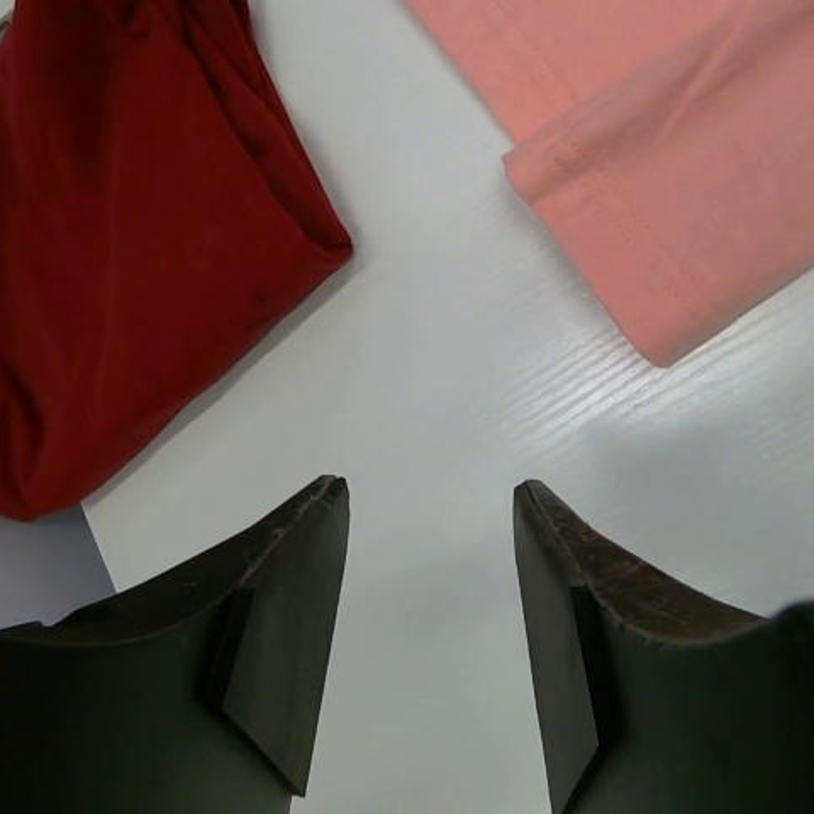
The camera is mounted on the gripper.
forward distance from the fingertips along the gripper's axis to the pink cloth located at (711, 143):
11.2 centimeters
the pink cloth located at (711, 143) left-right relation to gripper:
right
